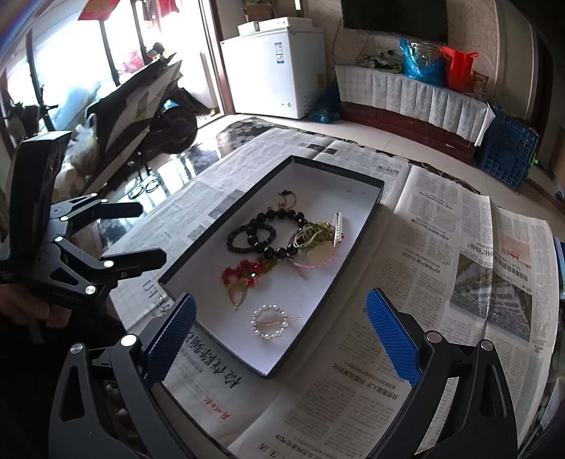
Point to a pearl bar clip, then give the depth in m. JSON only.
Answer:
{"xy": [338, 229], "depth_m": 0.286}

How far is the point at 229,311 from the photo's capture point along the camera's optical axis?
0.23 metres

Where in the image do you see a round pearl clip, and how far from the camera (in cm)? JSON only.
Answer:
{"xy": [263, 310], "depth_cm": 23.0}

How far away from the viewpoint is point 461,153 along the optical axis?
3.501ft

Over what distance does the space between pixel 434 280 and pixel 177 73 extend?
5.472 feet

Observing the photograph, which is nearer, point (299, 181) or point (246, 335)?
point (246, 335)

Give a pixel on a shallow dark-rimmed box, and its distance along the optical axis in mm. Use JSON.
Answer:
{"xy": [339, 170], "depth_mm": 327}

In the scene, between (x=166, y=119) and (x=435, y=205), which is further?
(x=166, y=119)

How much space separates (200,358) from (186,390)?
43 mm

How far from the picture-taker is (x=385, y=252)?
0.849 ft

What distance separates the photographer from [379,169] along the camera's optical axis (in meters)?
0.38

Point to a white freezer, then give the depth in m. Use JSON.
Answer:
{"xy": [275, 67], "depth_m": 1.353}

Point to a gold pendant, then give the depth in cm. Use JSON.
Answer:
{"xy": [244, 272], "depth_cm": 26.4}

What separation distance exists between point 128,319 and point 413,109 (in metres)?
1.76

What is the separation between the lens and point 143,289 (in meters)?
0.26

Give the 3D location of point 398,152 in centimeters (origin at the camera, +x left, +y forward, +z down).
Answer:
(-76.6, 121.9, -53.5)

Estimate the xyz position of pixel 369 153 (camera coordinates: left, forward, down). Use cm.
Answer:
(-18.8, 42.1, -17.2)

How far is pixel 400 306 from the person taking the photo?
20.9cm

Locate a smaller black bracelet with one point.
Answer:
(234,243)

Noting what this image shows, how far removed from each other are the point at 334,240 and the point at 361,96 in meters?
1.60

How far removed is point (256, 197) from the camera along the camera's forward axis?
330mm

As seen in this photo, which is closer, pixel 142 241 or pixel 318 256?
pixel 318 256

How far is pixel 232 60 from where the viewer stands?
58.48 inches
